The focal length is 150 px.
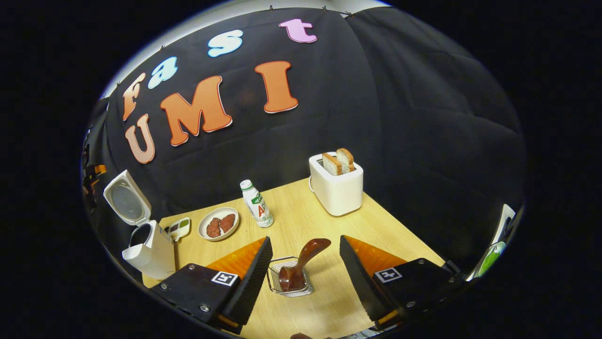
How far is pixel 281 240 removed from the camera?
16.06 inches

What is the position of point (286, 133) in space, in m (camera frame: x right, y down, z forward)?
(-0.076, -0.206, 0.689)

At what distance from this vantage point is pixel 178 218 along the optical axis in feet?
1.937

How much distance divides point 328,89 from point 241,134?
19.22 inches

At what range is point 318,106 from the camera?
2.173ft

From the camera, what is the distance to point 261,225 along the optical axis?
18.34 inches

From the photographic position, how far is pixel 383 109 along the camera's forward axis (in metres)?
0.674

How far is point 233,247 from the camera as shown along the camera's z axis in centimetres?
40.3

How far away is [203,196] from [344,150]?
0.770 m

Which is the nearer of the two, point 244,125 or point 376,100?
point 244,125

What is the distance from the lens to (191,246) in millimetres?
405

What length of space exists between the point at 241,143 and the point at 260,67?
0.428 m

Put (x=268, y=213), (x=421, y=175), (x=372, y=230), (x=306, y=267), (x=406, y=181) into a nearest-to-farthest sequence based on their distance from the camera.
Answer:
(x=306, y=267)
(x=372, y=230)
(x=268, y=213)
(x=421, y=175)
(x=406, y=181)

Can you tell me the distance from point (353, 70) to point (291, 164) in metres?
0.691

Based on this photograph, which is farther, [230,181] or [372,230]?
[230,181]

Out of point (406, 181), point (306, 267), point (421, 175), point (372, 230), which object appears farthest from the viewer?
point (406, 181)

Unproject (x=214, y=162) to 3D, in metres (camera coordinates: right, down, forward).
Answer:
(-0.431, -0.054, 0.652)

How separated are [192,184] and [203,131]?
1.092 ft

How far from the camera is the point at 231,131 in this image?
0.612 meters

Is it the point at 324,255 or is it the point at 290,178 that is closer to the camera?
the point at 324,255

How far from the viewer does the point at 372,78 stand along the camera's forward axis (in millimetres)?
644

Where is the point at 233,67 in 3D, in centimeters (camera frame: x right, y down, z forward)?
(-31.6, -55.2, 47.5)

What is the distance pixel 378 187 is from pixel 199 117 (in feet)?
3.576
